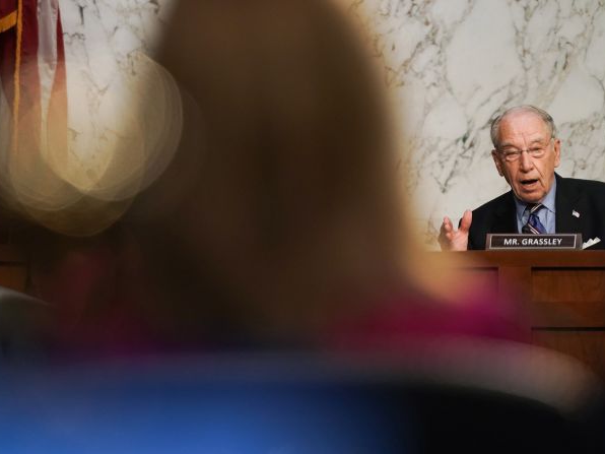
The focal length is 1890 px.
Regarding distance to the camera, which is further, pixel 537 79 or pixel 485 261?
pixel 537 79

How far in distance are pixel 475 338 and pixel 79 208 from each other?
4.29 metres

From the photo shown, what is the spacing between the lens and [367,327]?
47.5 inches

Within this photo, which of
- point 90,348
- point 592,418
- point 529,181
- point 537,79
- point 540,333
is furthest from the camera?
point 537,79

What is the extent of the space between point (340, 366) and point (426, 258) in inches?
18.0

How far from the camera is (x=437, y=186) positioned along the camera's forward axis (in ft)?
33.1

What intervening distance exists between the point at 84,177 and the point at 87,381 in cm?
885

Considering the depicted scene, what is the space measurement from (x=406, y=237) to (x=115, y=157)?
25cm

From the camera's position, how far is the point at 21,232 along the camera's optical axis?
8552 millimetres

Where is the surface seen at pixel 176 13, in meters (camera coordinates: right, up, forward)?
(-0.08, 0.14, 1.25)

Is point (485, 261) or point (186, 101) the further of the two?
point (485, 261)

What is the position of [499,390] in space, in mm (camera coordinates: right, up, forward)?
(103, -85, 983)

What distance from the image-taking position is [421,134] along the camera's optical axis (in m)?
10.2

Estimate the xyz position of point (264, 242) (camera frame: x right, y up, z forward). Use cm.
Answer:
(-3, -1, 125)

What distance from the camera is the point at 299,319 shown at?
118 centimetres

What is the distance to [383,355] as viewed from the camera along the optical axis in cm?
103

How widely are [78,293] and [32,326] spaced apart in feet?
1.46

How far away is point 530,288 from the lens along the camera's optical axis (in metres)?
6.41

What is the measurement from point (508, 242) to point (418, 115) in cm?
352

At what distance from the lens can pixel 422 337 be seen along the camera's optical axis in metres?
1.04

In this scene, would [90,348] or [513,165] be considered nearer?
[90,348]

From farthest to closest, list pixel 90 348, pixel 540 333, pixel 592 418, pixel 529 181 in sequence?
pixel 529 181
pixel 540 333
pixel 90 348
pixel 592 418

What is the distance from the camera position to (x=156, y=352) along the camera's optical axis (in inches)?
46.0
